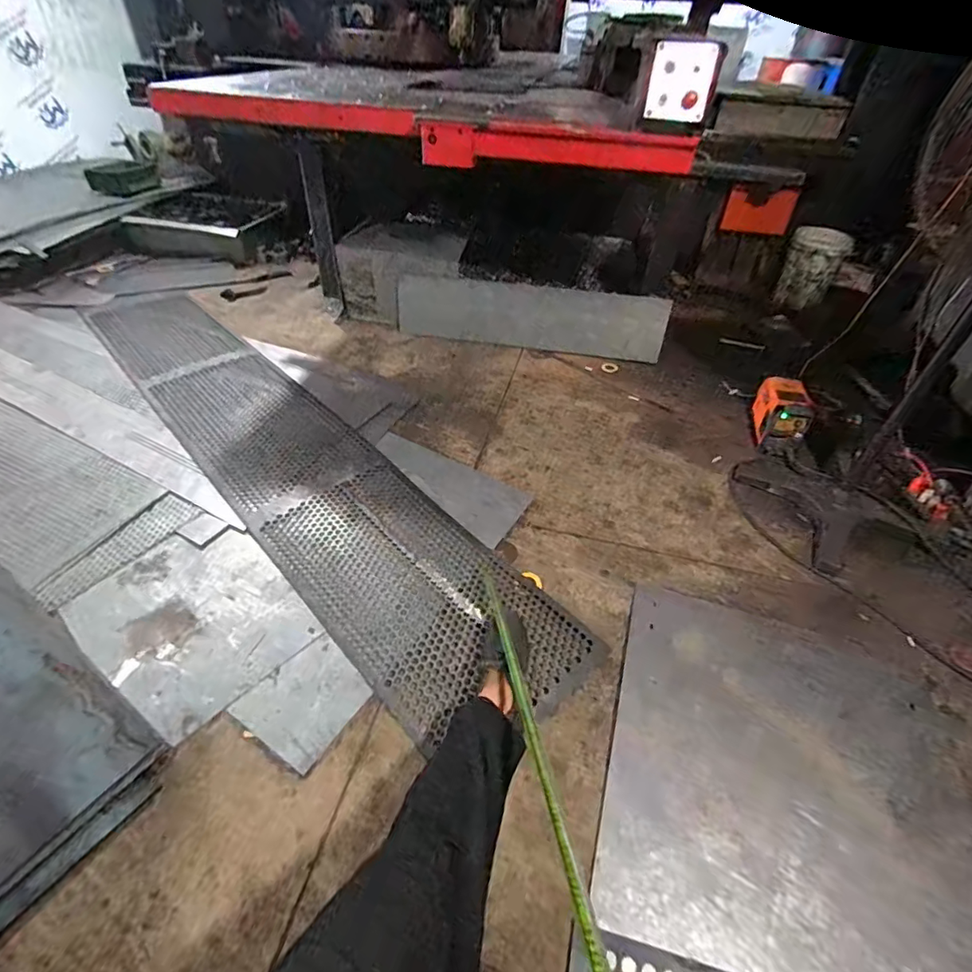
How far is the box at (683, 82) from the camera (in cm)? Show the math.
Endpoints: (692, 40), (675, 123)
Actual size ≈ 22.8 cm
Size in pixels = √((692 - 675)² + (123 - 40)²) = 85 px
Focal length ≈ 520 px
Depth = focal length × actual size / size in pixels = 520 × 22.8 / 85 = 139.5 cm
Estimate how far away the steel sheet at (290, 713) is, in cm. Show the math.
Endpoints: (344, 654), (259, 742)
Actual size ≈ 28.2 cm
Size in pixels = √((344 - 259)² + (742 - 654)²) = 122 px
Depth = focal length × actual size / size in pixels = 520 × 28.2 / 122 = 120.2 cm
